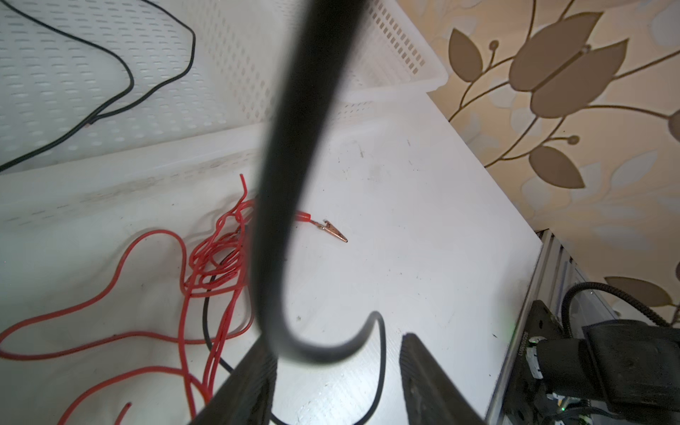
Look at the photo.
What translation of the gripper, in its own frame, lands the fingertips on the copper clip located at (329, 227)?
Left 9 millimetres, down 53 millimetres and forward 181 millimetres.
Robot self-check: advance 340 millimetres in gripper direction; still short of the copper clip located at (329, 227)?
No.
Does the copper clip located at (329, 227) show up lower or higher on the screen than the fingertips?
Higher.
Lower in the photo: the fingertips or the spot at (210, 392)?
The spot at (210, 392).
